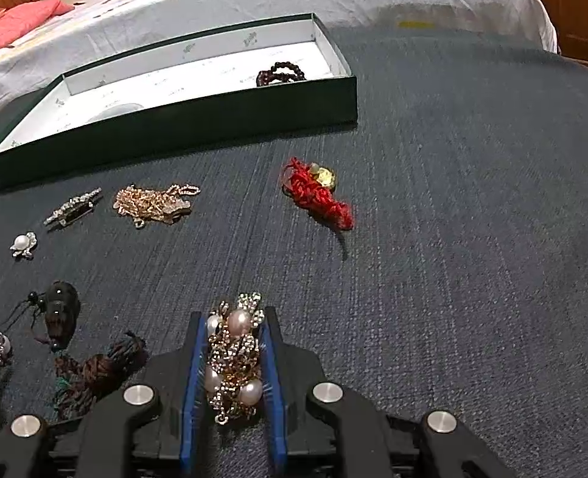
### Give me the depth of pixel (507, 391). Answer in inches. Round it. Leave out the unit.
4

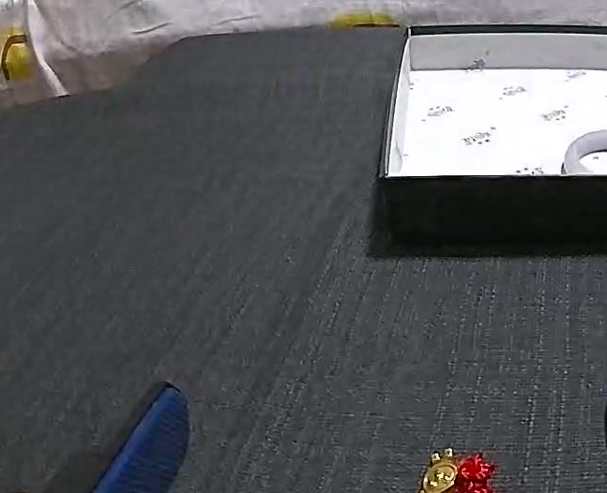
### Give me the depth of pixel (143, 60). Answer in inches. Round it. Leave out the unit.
28

